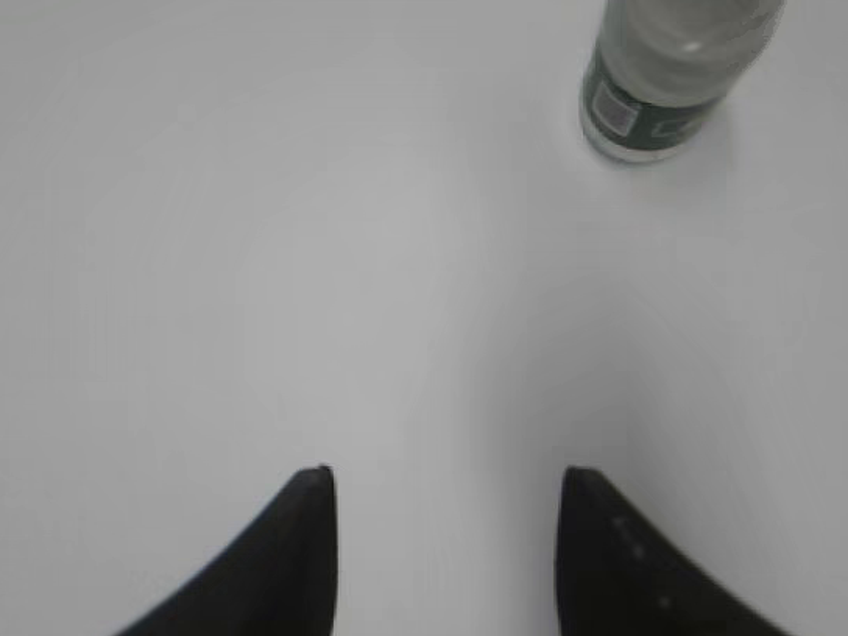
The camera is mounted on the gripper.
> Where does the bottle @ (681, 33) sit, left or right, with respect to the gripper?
right
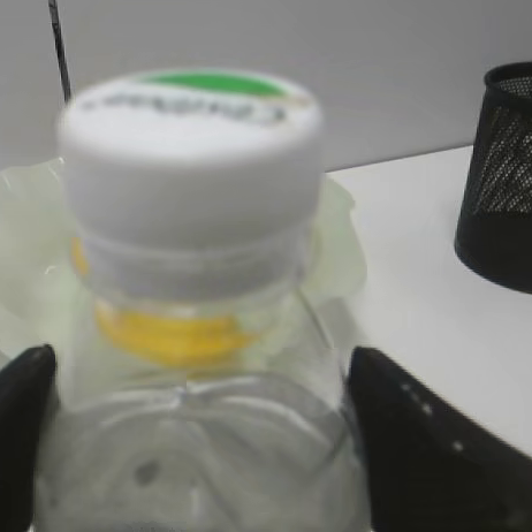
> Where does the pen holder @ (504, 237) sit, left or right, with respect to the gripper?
right
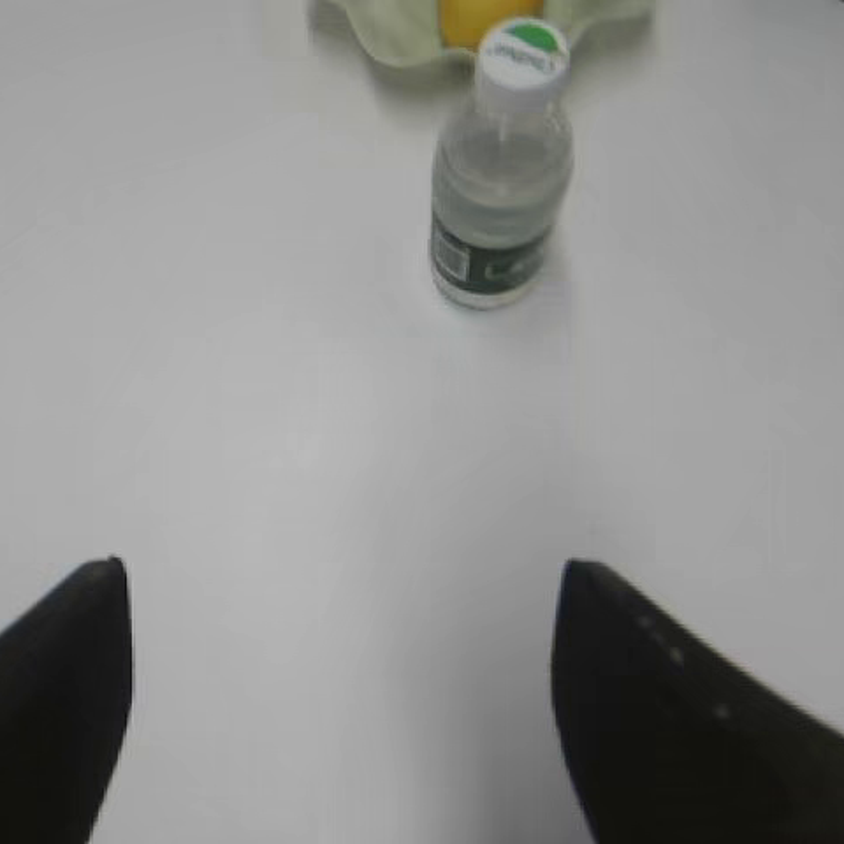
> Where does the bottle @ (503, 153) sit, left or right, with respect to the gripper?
right
